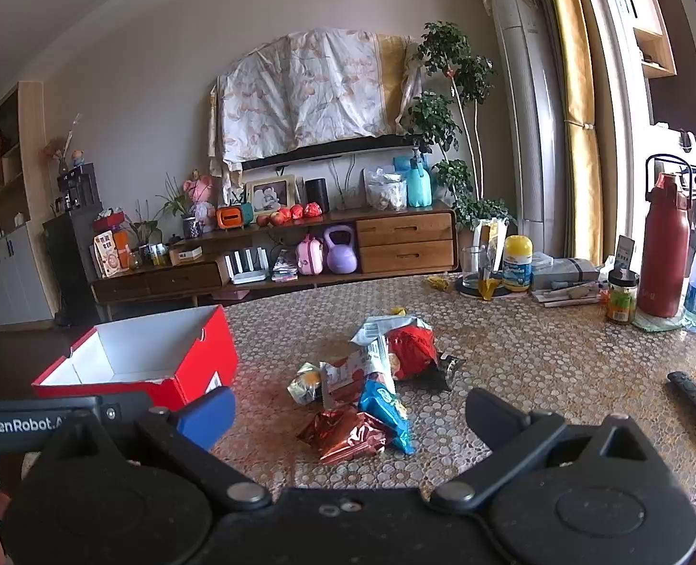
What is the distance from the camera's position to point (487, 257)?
66.3 centimetres

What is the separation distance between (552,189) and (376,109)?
41.08 inches

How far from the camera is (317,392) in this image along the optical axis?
442 mm

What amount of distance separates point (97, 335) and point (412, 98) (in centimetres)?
184.5

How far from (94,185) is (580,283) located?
307.1 cm

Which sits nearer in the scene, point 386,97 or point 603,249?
point 603,249

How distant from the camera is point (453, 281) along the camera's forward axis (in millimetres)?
793

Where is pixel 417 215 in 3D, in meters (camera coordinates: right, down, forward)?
(0.355, -0.349, 1.791)

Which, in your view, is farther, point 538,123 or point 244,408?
point 538,123

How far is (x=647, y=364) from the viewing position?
1.240 feet

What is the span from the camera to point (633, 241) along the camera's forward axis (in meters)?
0.550

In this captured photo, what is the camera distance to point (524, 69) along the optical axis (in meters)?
1.409

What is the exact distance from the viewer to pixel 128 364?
22.13 inches

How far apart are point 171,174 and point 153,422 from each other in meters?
2.542

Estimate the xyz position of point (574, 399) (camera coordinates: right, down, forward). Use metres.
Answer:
(0.281, 0.141, 0.359)

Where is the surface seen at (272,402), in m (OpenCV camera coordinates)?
(-0.103, 0.162, 0.456)

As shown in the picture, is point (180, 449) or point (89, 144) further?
point (89, 144)

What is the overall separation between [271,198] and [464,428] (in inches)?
80.37

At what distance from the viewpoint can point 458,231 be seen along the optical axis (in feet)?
5.924

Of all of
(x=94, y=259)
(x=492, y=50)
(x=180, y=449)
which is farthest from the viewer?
(x=94, y=259)

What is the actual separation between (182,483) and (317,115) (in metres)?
2.043

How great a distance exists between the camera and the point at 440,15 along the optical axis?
1.629 m

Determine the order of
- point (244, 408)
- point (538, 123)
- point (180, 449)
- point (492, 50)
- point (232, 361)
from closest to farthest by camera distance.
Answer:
point (180, 449) → point (244, 408) → point (232, 361) → point (538, 123) → point (492, 50)
